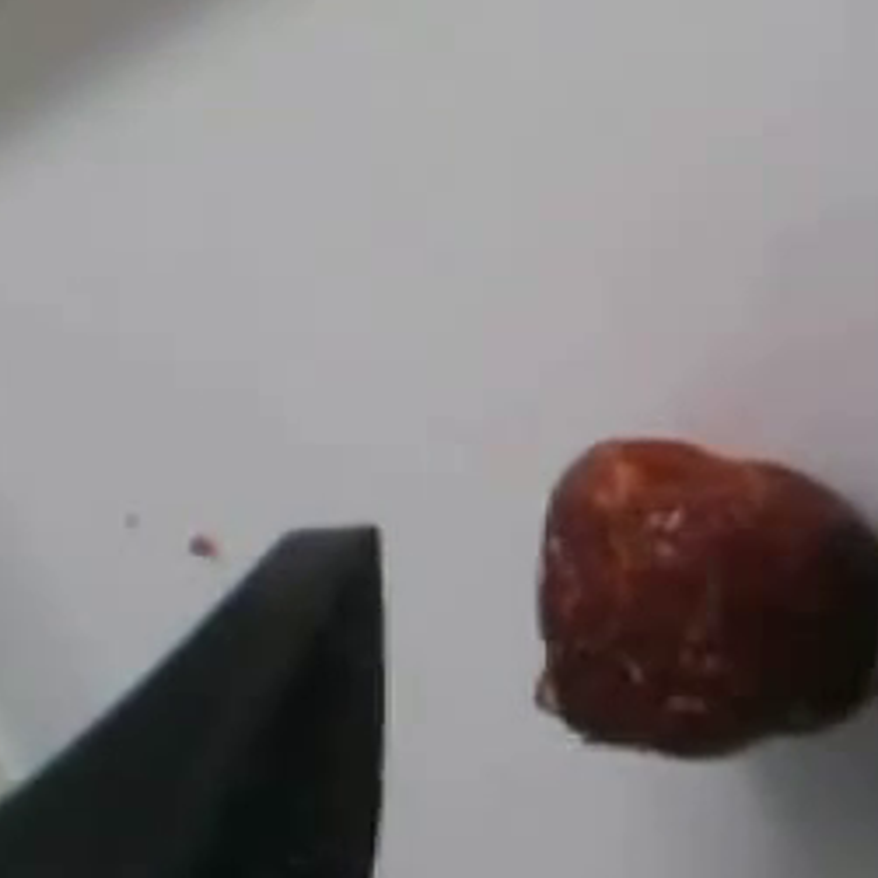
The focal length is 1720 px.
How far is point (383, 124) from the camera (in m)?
0.147
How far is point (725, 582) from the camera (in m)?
0.116
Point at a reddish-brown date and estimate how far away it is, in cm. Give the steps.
Pixel: (715, 589)
Edge pixels: (684, 753), (733, 460)
Span in the image = √((733 − 684)² + (753 − 460)²) = 297 px
Actual span ≈ 2.1 cm
Depth = focal length × actual span ÷ span in the image = 1720 × 2.1 ÷ 297 = 12.2 cm
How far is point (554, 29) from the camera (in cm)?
13.2
